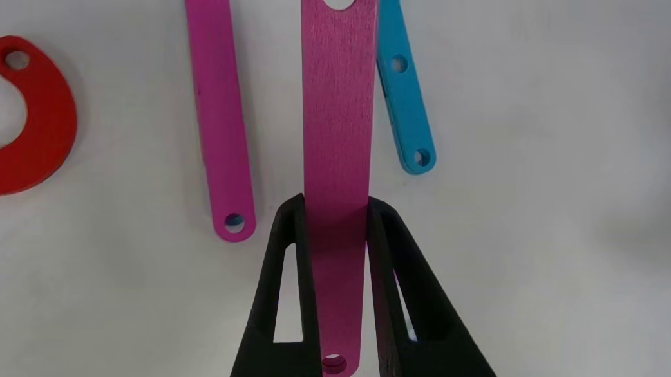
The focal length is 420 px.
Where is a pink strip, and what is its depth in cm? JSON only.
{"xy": [338, 129], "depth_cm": 10.8}
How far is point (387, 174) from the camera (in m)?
0.225
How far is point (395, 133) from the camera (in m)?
0.224
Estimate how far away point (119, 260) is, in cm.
18.8
